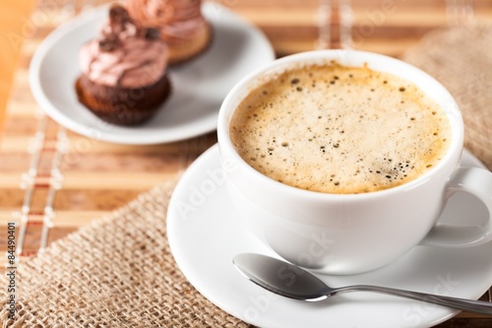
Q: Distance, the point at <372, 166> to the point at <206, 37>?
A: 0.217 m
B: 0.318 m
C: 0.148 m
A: A: 0.217 m
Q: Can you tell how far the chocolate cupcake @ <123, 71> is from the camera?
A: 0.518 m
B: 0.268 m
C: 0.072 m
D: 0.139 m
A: A: 0.518 m
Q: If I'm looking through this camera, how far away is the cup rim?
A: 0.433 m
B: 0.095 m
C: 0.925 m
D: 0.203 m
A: A: 0.433 m
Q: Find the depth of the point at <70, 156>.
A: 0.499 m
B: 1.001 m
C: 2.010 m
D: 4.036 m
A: A: 0.499 m
